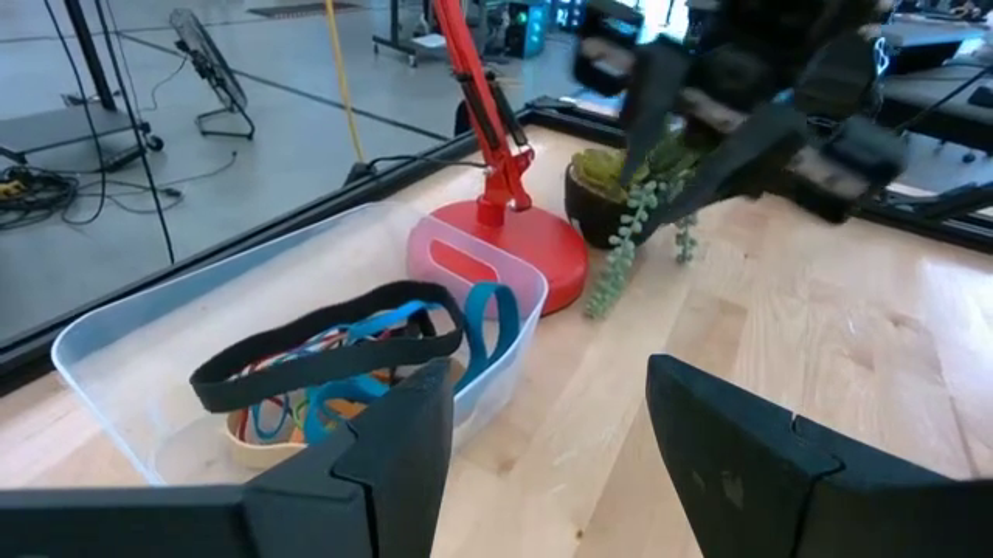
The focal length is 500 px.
how far left or right do the fingers have to go to be in line with the bin at 109,388
[cm]
Answer:
left: 23.6
how far in front of the tool tip is the bin at 109,388, along the approach
[cm] Leave out the unit.
Answer:
15.1
in the cam frame, jaws up or down toward the bin at 109,388
Answer:
down
